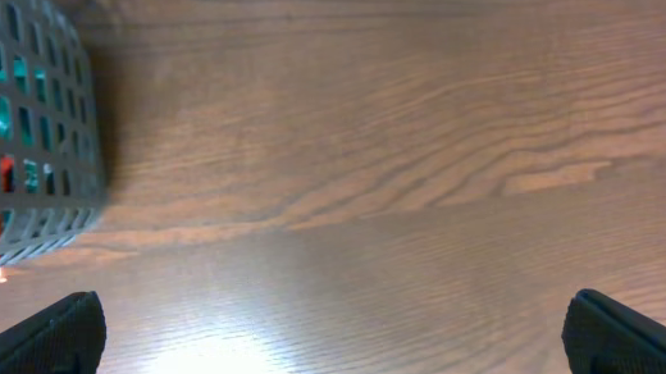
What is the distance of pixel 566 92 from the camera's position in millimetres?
435

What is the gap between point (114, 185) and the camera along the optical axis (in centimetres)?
41.0

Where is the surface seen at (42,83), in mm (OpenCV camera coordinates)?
(-210, -75, 299)

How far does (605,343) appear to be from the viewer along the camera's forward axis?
77 millimetres

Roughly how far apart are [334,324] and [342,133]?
7.44 inches

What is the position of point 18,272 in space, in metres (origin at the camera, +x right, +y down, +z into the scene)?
(-0.301, 0.081, 0.400)

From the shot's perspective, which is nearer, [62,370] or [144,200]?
[62,370]

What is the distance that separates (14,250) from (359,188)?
0.913ft

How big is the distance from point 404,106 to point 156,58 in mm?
257

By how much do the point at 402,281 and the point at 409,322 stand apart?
4.0 centimetres

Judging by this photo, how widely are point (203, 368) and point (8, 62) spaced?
0.982ft

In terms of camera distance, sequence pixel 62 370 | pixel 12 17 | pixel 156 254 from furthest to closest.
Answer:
pixel 156 254, pixel 12 17, pixel 62 370

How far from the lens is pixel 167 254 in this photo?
407 millimetres

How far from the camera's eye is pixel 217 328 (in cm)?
40.4

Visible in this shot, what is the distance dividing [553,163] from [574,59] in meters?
0.117

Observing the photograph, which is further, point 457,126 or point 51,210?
point 457,126

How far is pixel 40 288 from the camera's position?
400 millimetres

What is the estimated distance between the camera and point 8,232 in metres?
0.246

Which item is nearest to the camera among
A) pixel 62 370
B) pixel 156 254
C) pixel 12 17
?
pixel 62 370

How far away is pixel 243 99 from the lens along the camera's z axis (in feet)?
1.381

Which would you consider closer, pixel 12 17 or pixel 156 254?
pixel 12 17

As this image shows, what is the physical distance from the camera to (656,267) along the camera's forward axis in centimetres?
42.6

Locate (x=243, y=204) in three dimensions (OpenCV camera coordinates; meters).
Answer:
(-0.088, 0.017, 0.413)
